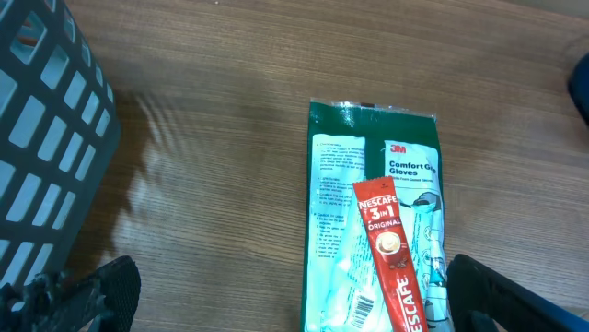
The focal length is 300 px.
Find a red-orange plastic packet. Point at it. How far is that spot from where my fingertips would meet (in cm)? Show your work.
Where the fingertips would meet: at (292, 272), depth: about 9.5 cm
Red-orange plastic packet: at (375, 190), depth: about 23.8 cm
Ahead = object depth - fingertip depth = 23.8 - 9.5 = 14.3 cm
Right of the fingertips: about 6.4 cm
Down from the fingertips: about -1.5 cm
Total distance = sqrt(ahead^2 + right^2 + down^2) = sqrt(14.3^2 + 6.4^2 + (-1.5)^2) = 15.7 cm
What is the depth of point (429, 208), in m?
0.27
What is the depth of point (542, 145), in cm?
33.3
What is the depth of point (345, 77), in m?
0.34
